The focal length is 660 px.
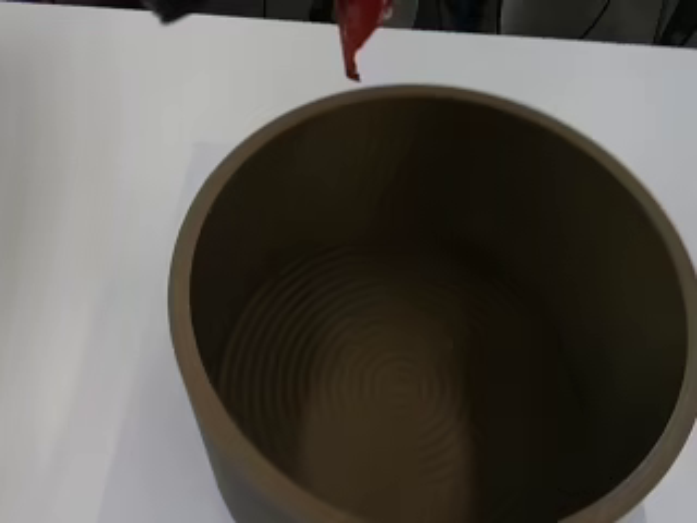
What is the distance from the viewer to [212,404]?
0.571ft

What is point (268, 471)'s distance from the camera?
0.541 ft

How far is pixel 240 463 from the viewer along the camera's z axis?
166 millimetres

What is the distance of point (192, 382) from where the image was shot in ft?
0.58

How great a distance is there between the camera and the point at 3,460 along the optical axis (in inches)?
10.64

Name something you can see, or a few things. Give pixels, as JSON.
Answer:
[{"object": "red scrap", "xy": [360, 33]}]
